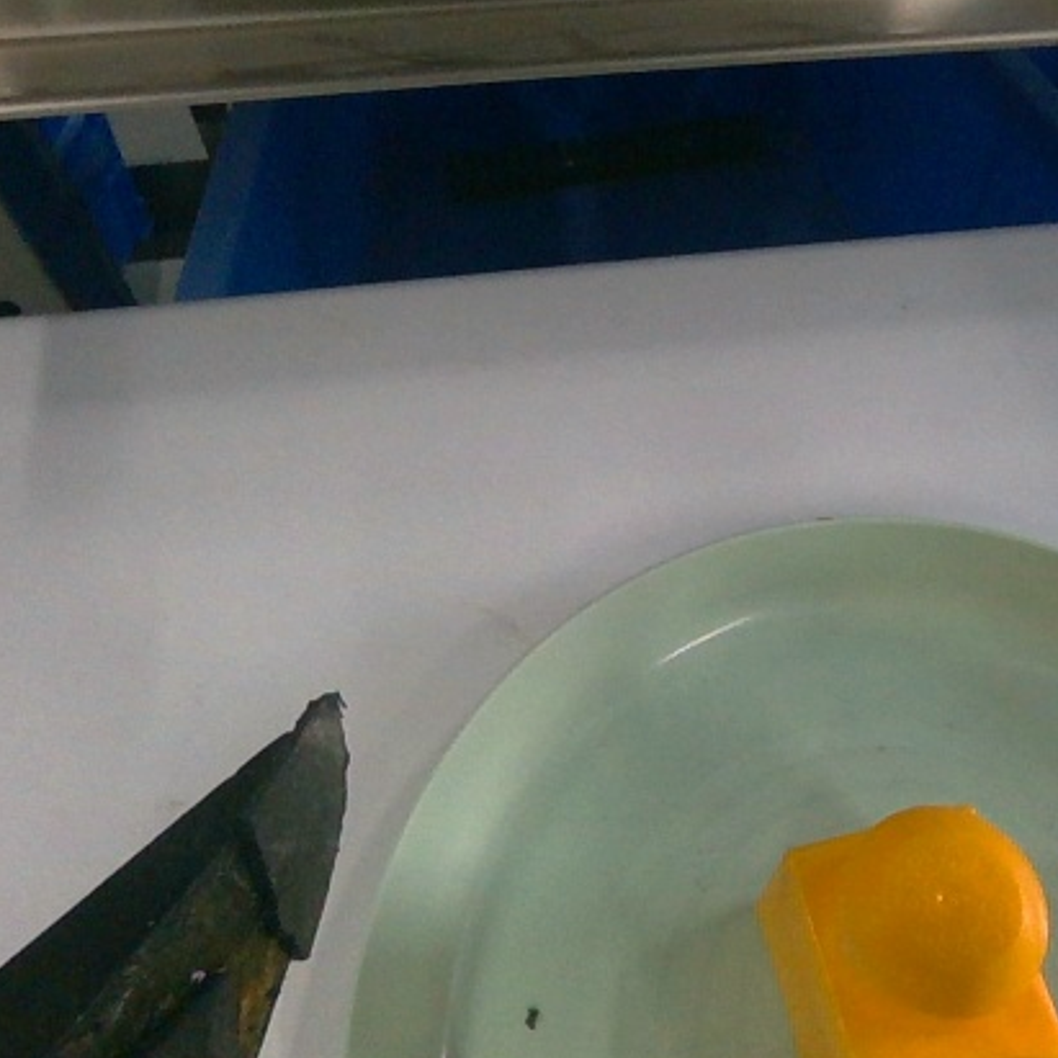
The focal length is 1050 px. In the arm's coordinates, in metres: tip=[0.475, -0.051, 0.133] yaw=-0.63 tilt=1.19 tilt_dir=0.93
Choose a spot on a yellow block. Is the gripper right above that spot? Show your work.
Yellow block: at (935, 964)
Where the gripper would land: (724, 1009)
Gap right in the picture ≈ 0.024 m
Gap up in the picture ≈ -0.007 m, ignoring height (the point only appears above the landing spot because of the viewpoint)
Picture right, in the arm's axes = (cos(yaw), sin(yaw)) = (cos(-0.63), sin(-0.63)) = (0.808, -0.589)
Picture up, in the arm's axes = (-sin(yaw), cos(yaw)) = (0.589, 0.808)
Move = gap right · picture right + gap up · picture up = 0.024 · (0.808, -0.589) + (-0.007) · (0.589, 0.808) = (0.015, -0.020) m
Goal = tip + move = (0.475, -0.051) + (0.015, -0.020) = (0.490, -0.071) m
Distance to move = √(0.015² + (-0.020)²) = 0.025 m
Lined up (within 0.02 m)? 0.025 ≥ 0.02, so no
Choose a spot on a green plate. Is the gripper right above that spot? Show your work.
Green plate: at (598, 799)
Where the gripper would land: (724, 1009)
Gap right in the picture ≈ -0.022 m
Gap up in the picture ≈ 0.035 m
Picture right, in the arm's axes = (cos(yaw), sin(yaw)) = (cos(-0.63), sin(-0.63)) = (0.808, -0.589)
Picture up, in the arm's axes = (-sin(yaw), cos(yaw)) = (0.589, 0.808)
Move = gap right · picture right + gap up · picture up = -0.022 · (0.808, -0.589) + 0.035 · (0.589, 0.808) = (0.003, 0.041) m
Goal = tip + move = (0.475, -0.051) + (0.003, 0.041) = (0.478, -0.010) m
Distance to move = √(0.003² + 0.041²) = 0.041 m
Lined up (within 0.02 m)? 0.041 ≥ 0.02, so no
